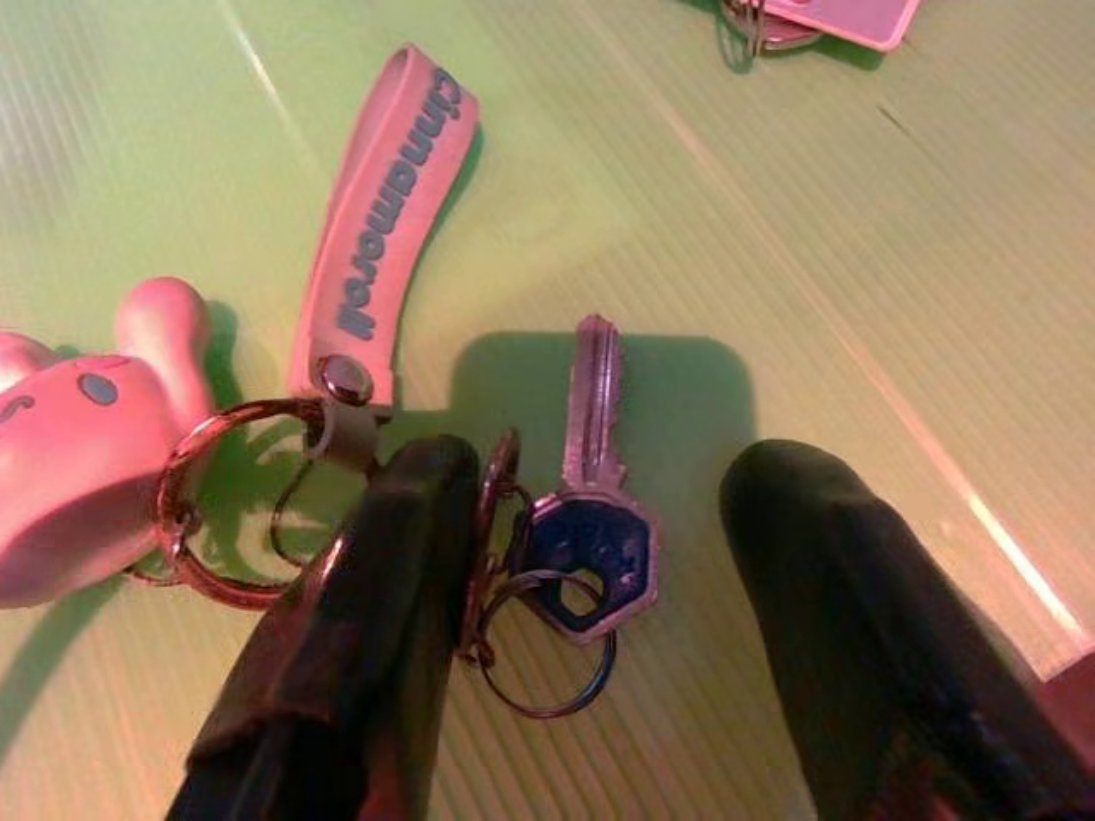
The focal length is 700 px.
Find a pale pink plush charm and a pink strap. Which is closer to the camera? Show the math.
Pale pink plush charm: at (84, 438), depth ≈ 9.5 cm
Pink strap: at (375, 223), depth ≈ 11.9 cm
Depths: 9.5 < 11.9
Answer: pale pink plush charm
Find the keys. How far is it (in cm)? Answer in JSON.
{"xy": [591, 513], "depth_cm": 10.2}
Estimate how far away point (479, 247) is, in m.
0.128
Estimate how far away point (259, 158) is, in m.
0.138
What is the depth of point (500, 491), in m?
0.105
